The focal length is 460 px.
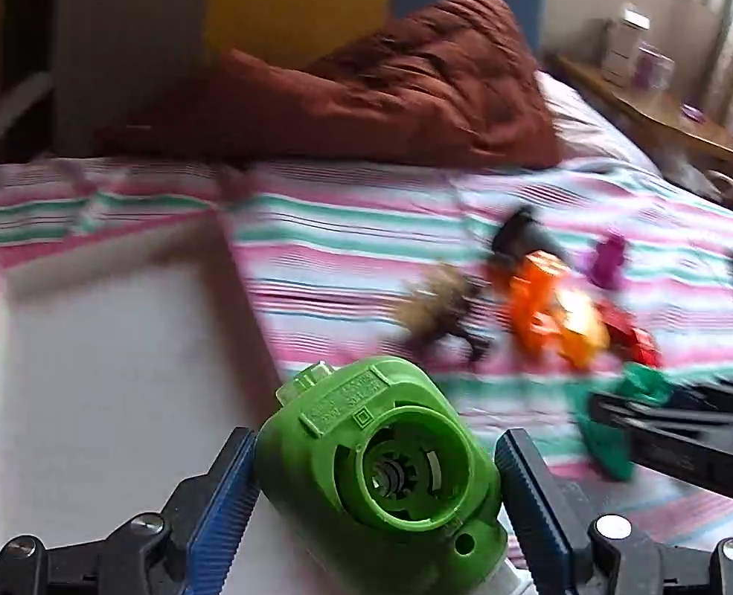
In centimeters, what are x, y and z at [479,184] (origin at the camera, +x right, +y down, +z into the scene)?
(11.6, -11.8, 45.3)

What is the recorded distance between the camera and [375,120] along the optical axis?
0.425 m

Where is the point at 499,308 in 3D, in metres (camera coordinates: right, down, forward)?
(0.101, 0.008, 0.336)

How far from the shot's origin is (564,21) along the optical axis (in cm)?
111.0

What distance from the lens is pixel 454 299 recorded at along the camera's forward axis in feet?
0.851

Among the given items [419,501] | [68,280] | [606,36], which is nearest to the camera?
[419,501]

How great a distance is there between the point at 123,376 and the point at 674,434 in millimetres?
291

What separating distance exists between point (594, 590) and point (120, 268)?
0.338 metres

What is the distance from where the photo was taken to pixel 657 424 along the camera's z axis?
0.176 meters

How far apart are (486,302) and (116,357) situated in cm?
26.3

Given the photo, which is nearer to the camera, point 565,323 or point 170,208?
point 565,323

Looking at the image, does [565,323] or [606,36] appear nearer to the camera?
[565,323]

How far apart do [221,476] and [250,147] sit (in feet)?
1.283

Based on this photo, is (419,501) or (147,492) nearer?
(419,501)

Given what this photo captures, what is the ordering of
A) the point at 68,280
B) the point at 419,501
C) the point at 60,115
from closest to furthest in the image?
the point at 419,501
the point at 68,280
the point at 60,115

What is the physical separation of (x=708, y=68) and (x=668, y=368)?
1.689 m

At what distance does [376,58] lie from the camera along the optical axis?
0.600 m

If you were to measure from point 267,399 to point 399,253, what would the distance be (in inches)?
6.74

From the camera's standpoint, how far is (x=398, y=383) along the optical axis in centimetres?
10.0

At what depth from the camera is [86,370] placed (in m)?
0.241

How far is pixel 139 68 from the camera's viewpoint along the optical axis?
0.799 m

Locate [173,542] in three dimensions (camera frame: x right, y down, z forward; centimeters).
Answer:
(-3.4, 4.3, 6.7)

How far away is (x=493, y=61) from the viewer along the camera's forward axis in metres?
0.537
